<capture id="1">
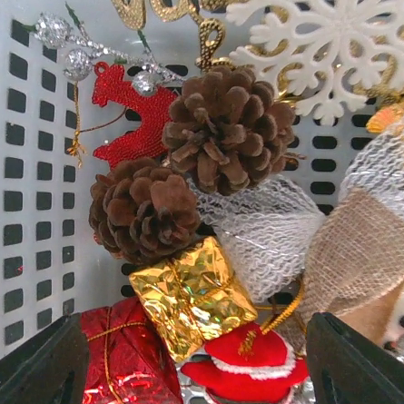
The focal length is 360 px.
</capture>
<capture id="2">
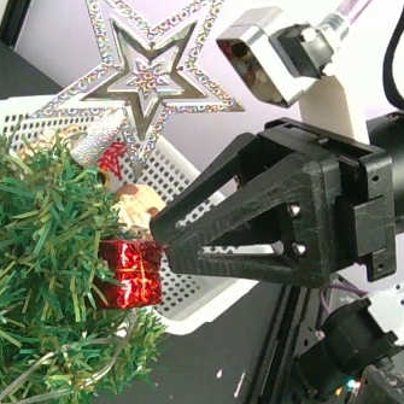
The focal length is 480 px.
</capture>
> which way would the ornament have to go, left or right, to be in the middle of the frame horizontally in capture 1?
left
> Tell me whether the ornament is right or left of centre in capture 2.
left
